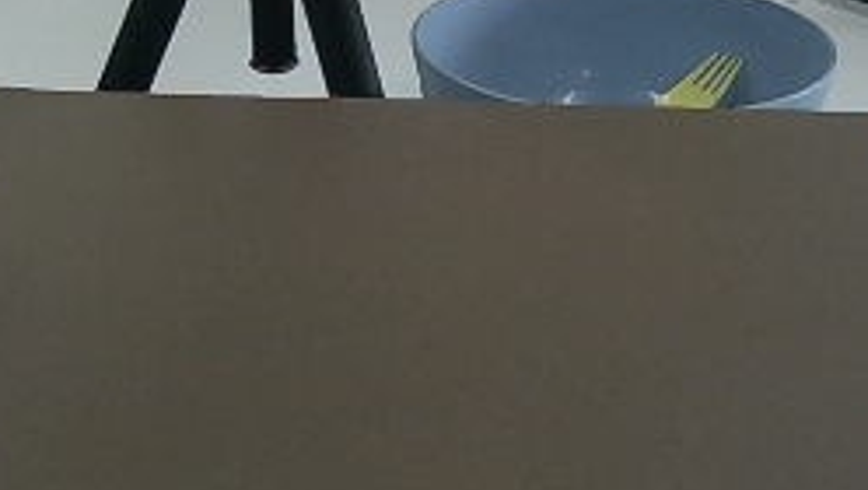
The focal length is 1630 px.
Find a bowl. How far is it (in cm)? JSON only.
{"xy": [614, 40], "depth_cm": 84.1}
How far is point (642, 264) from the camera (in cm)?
54.3
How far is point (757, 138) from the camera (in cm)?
63.9
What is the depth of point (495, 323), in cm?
50.9
